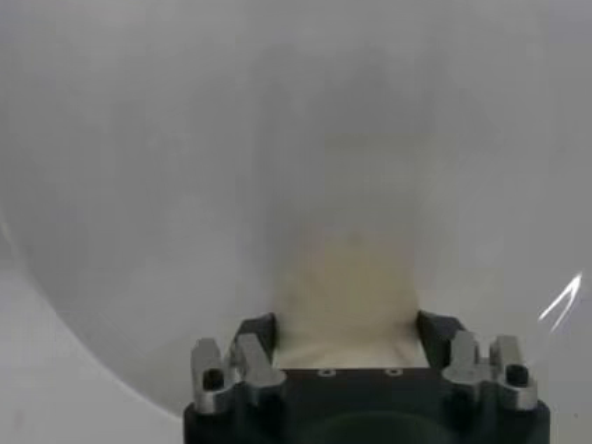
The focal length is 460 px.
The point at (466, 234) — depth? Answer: 9.9 in.
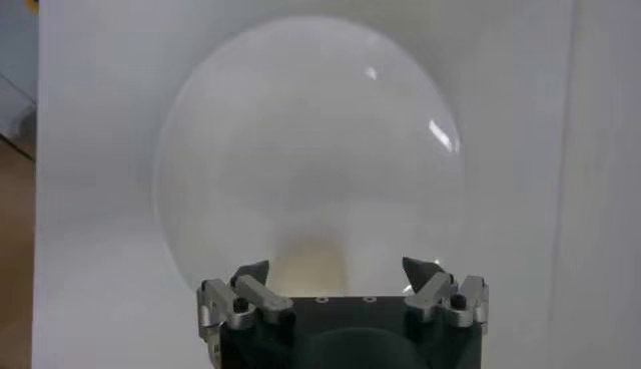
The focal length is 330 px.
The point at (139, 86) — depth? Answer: 11.3 in.
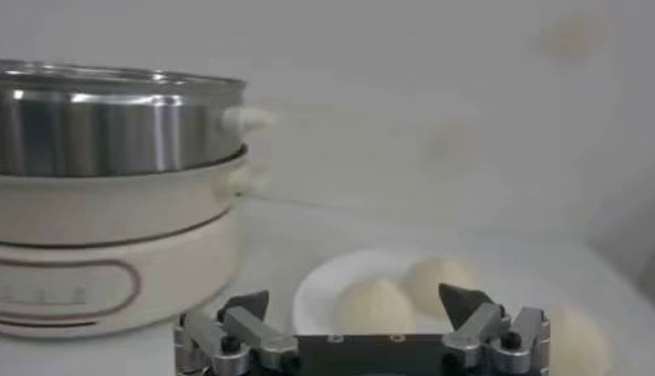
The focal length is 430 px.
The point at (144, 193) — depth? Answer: 13.0 in.
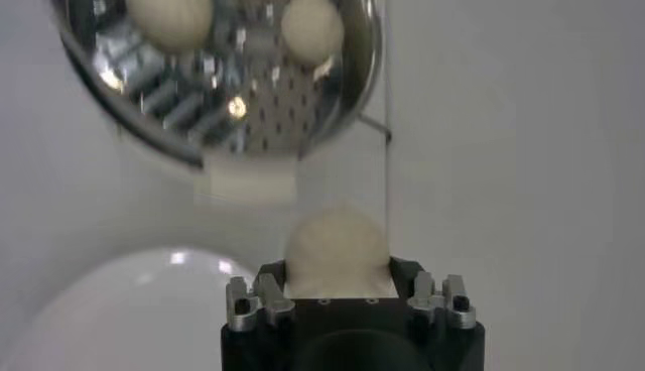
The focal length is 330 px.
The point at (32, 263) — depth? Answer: 14.5 in.
